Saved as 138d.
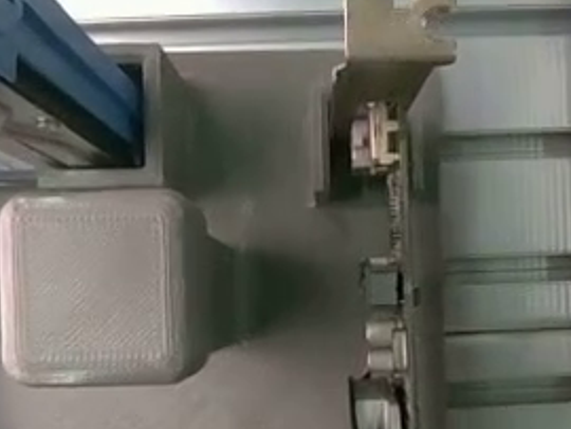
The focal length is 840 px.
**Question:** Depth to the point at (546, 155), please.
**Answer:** approximately 0.267m

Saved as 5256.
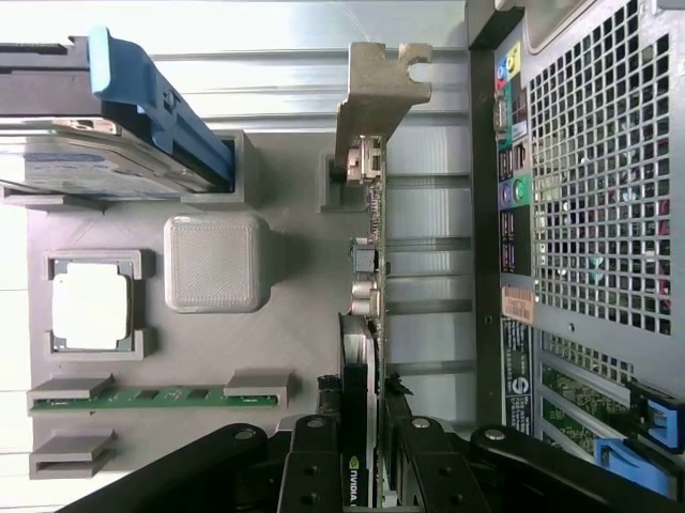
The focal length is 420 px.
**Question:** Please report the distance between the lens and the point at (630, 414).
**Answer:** approximately 0.146m

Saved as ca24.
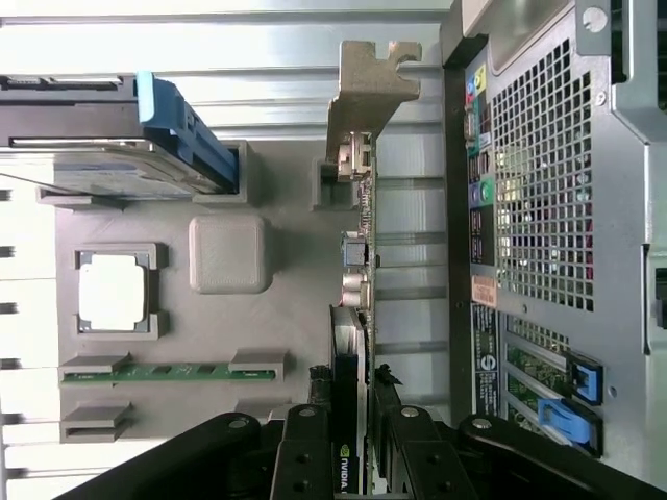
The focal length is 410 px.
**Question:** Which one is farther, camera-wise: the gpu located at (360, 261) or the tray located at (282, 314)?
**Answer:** the tray

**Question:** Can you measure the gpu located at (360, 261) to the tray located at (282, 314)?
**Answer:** approximately 0.154m

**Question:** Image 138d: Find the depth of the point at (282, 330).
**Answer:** approximately 0.262m

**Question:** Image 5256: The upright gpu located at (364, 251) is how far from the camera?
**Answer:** approximately 0.149m

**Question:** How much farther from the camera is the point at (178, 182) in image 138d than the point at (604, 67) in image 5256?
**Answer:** 0.090m

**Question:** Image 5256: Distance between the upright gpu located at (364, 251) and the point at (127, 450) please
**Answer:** approximately 0.217m

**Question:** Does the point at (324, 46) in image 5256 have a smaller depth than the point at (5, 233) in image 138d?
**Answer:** no

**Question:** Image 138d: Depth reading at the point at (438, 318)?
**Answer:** approximately 0.264m

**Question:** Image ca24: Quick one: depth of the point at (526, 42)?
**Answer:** approximately 0.199m

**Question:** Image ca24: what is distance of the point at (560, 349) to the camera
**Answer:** approximately 0.179m

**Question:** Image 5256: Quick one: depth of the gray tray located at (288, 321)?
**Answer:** approximately 0.263m

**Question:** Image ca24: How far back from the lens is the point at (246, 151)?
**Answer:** approximately 0.249m

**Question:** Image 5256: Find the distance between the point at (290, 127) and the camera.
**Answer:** approximately 0.266m

